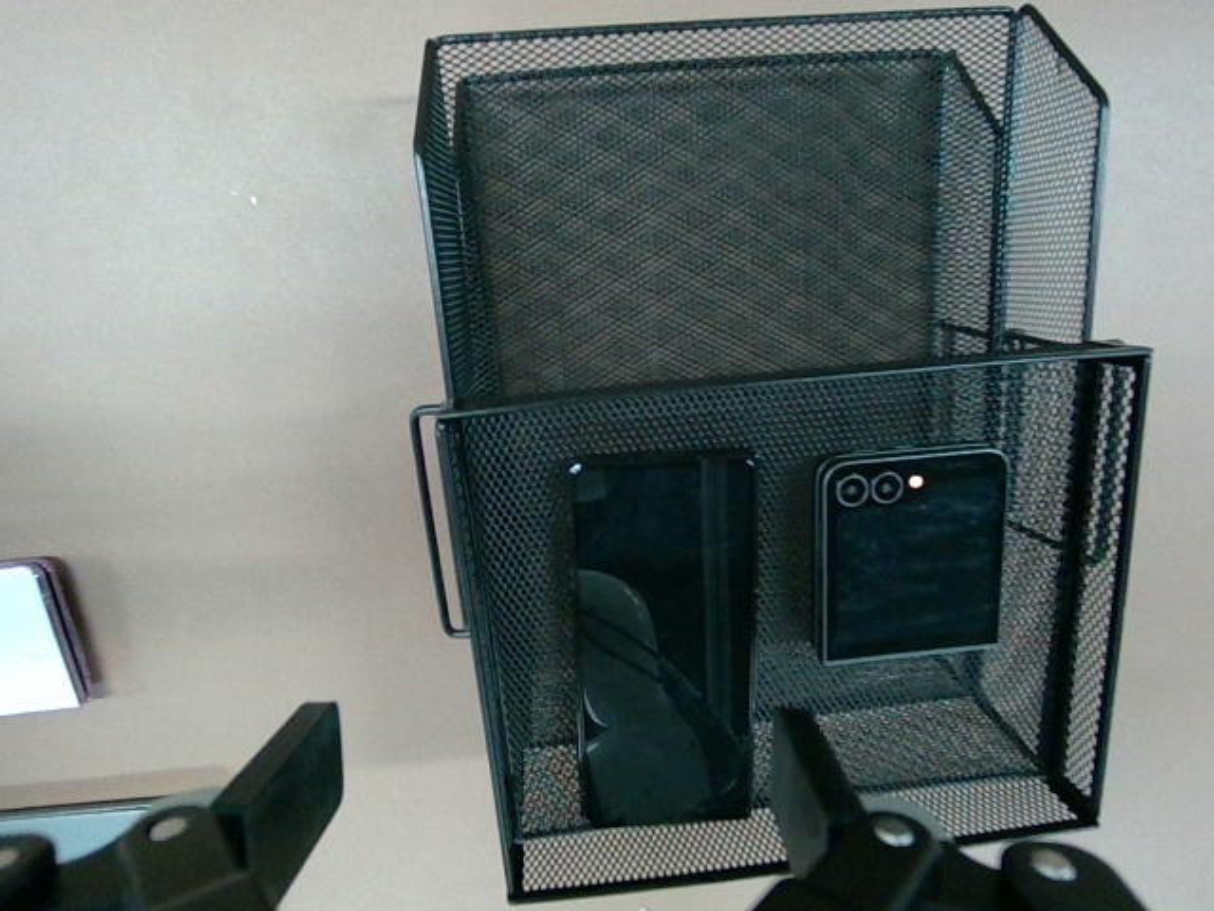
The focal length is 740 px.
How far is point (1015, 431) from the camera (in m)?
0.297
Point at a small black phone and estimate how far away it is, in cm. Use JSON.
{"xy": [907, 587], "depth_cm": 27.9}
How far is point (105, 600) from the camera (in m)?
0.403
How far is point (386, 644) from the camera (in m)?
0.420
